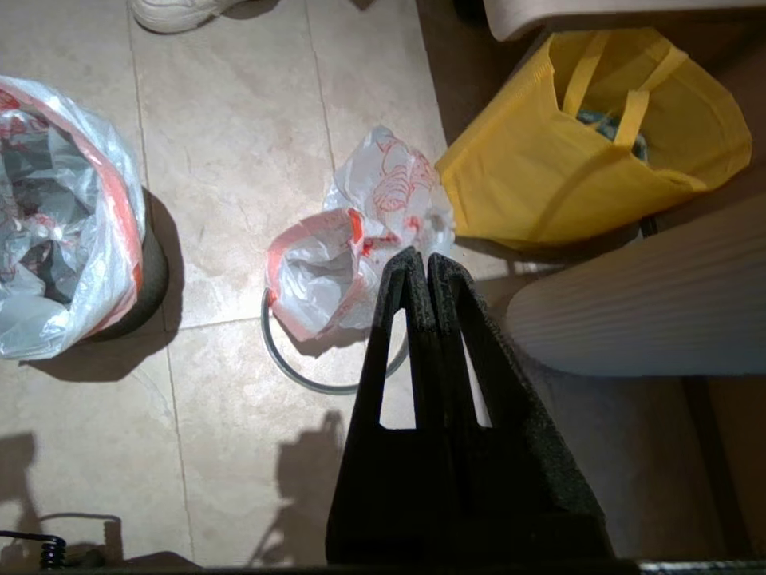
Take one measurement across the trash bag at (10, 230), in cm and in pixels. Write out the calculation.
Physical span ~ 29.3 cm
Opposite edges: (10, 77), (10, 358)
Span in pixels = 358 - 77 = 281 px
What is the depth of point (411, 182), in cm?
69.0
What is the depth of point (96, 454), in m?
0.749
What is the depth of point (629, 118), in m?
0.592
